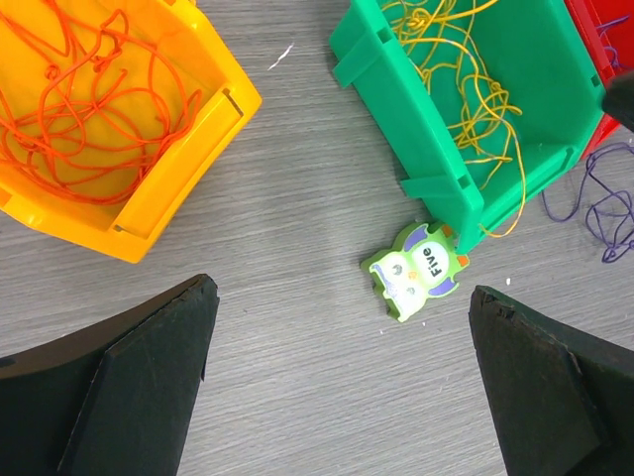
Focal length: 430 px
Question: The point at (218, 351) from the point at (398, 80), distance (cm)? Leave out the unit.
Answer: 20

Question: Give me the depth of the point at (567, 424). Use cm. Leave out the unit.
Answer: 8

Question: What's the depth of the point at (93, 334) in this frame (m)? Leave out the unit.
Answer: 0.10

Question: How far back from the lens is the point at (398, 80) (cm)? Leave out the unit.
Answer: 22

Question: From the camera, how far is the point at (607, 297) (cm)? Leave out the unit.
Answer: 36

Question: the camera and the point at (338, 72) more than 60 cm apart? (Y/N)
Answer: N

